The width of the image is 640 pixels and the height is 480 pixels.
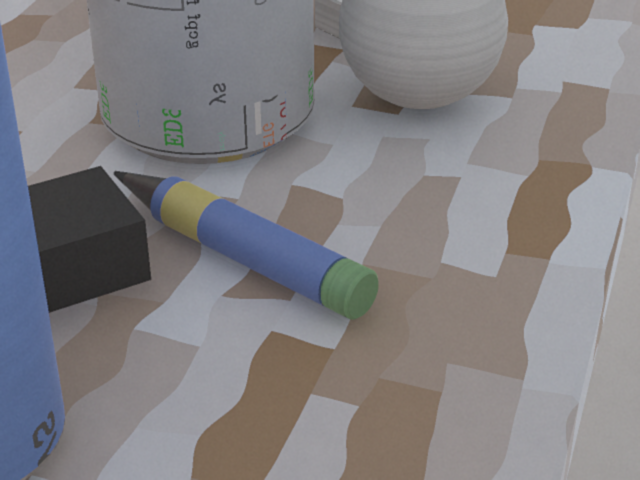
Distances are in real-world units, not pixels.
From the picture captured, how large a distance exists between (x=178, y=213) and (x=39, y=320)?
3.99 inches

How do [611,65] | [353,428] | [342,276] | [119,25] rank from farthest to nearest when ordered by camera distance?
[611,65] → [119,25] → [342,276] → [353,428]

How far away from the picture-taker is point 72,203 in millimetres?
376

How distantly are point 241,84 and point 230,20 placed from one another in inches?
0.94

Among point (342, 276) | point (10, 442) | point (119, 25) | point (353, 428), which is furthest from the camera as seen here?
point (119, 25)

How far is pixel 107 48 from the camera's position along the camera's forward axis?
42.0 centimetres

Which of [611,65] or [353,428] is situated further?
[611,65]

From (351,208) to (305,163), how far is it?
0.107 feet

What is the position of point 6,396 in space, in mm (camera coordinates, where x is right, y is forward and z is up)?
(-73, 291, -36)

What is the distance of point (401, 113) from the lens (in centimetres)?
46.6

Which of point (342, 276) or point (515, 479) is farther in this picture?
point (342, 276)

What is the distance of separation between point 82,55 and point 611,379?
38.41 inches

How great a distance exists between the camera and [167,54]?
0.407 metres

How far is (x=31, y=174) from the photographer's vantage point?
0.432 meters

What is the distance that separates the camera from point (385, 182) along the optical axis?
0.426 meters

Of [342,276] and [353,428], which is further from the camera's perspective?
[342,276]

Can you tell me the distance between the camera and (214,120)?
1.380 ft

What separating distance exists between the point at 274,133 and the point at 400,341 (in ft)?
0.358

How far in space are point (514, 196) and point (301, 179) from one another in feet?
0.237

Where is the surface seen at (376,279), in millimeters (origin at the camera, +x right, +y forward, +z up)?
(16, 363, -11)

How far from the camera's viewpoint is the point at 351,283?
0.355m

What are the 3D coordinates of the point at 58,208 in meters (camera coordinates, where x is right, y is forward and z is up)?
(-0.078, 0.374, 0.009)

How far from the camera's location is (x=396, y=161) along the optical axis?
43.8cm
